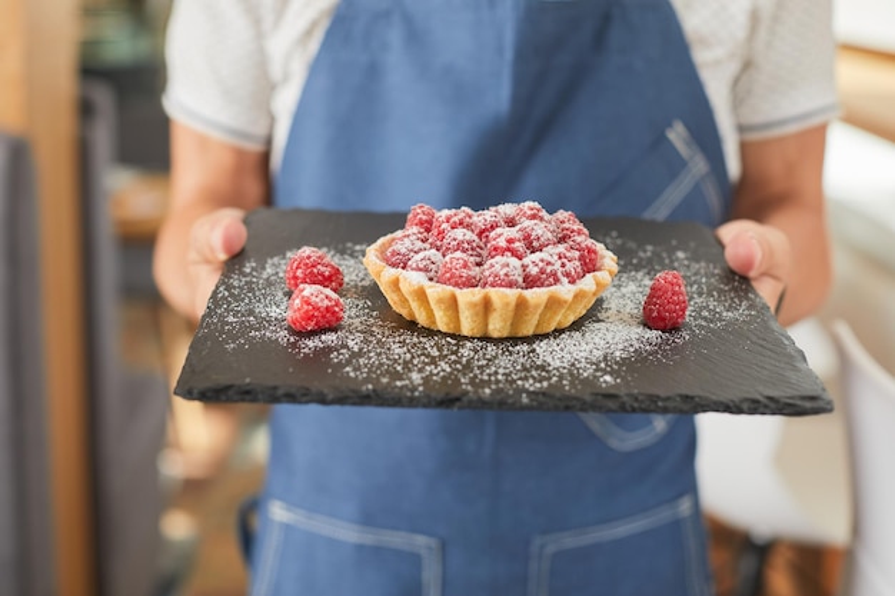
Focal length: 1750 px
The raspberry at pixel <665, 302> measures 0.7 inches across.
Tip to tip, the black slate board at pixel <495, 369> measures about 10.0 inches.
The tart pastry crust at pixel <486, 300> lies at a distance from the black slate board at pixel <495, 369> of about 1.8 inches.
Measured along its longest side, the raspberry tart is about 4.3 inches.
